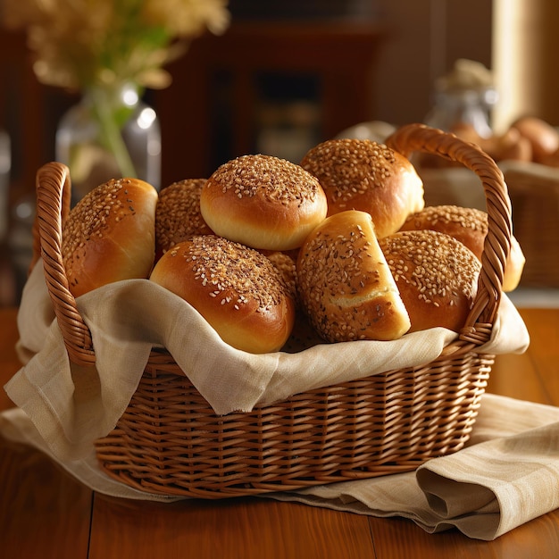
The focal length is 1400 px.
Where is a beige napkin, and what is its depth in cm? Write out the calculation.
Location: (195, 350)
Endpoints: (5, 386), (527, 343)
Apparent size = sqrt((527 - 5)**2 + (386 - 343)**2) = 524 px
True size ~ 35.8 cm
Distance from the camera = focal length * true size / apparent size = 1400 * 35.8 / 524 = 95.6 cm
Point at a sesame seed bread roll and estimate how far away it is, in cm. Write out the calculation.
Location: (230, 290)
Endpoints: (170, 249), (289, 333)
Apparent size = sqrt((289 - 170)**2 + (333 - 249)**2) = 146 px
True size ~ 10.1 cm
Distance from the camera = focal length * true size / apparent size = 1400 * 10.1 / 146 = 96.8 cm
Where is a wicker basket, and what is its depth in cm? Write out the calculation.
Location: (300, 421)
Endpoints: (96, 443), (493, 357)
Apparent size = sqrt((493 - 96)**2 + (443 - 357)**2) = 406 px
True size ~ 28.8 cm
Distance from the camera = focal length * true size / apparent size = 1400 * 28.8 / 406 = 99.3 cm
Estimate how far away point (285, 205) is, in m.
1.013
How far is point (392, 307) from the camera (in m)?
0.973
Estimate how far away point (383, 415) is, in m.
1.000
